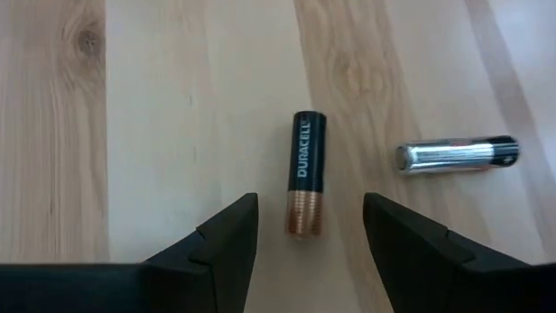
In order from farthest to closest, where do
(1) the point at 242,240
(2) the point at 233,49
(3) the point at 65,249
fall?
(2) the point at 233,49 > (3) the point at 65,249 > (1) the point at 242,240

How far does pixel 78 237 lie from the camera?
111mm

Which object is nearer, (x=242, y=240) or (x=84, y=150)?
(x=242, y=240)

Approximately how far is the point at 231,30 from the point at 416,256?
120 mm

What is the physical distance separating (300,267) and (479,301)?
7.4cm

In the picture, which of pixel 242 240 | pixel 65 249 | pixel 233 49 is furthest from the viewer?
pixel 233 49

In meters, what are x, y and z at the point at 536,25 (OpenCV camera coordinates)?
(0.138, -0.070, 0.153)

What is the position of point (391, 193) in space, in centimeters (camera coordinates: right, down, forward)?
(4.9, 1.6, 12.5)

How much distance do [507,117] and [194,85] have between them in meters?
0.15

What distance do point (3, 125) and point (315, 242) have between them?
0.13 m

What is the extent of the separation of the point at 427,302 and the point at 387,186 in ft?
0.22

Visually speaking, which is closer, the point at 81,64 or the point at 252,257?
the point at 252,257

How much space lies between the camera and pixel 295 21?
14.0 cm

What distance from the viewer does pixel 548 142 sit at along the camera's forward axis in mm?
138

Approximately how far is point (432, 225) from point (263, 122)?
77 millimetres

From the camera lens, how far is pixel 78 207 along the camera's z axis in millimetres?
113

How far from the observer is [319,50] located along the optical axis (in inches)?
5.42

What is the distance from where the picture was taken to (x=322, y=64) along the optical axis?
0.447 ft

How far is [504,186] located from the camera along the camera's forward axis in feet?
0.43

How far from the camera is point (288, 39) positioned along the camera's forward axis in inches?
5.42

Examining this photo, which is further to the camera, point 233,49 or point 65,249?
point 233,49

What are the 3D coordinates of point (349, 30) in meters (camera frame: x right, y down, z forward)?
(0.035, -0.061, 0.142)

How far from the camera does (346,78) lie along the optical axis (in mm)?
136
